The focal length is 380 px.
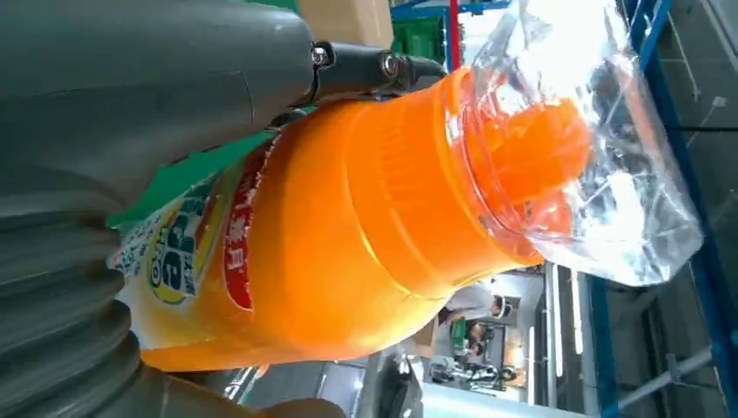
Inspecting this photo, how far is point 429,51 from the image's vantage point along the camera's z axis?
2.494 metres

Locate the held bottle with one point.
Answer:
(348, 245)
